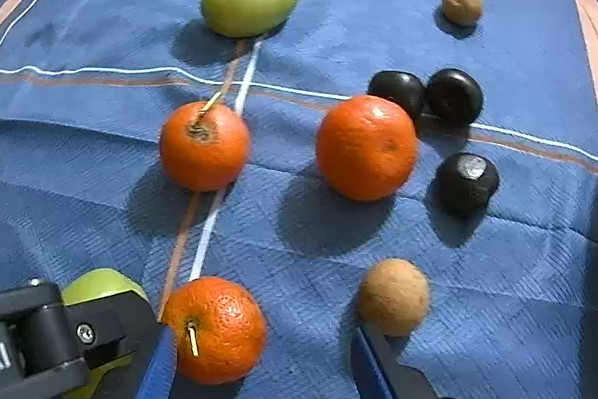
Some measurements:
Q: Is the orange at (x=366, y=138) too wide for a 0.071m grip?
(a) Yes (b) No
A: (b)
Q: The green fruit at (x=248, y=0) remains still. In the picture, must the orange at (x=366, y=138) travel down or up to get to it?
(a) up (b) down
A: (a)
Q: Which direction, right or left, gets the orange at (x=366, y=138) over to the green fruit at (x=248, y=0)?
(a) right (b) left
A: (b)
